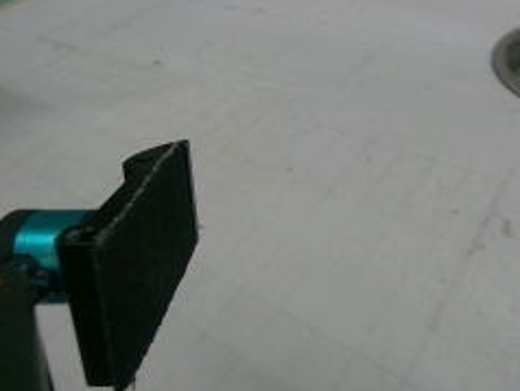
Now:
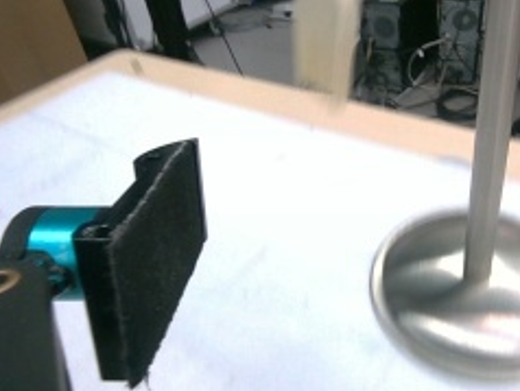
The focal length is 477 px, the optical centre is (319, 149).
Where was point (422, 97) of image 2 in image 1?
hidden
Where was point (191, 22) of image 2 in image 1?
out of view
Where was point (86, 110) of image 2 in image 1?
out of view
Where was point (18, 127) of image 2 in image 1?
out of view
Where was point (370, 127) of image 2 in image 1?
out of view
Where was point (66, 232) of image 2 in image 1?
on the gripper
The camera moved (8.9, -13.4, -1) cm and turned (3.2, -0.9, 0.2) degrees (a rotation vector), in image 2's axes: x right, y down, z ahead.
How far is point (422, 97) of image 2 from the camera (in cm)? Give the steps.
Same point in image 1: hidden, so can't triangulate
Estimated depth ~ 182.9 cm
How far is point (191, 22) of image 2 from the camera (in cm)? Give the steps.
Same point in image 1: out of view, so can't triangulate
Estimated depth ~ 254.4 cm
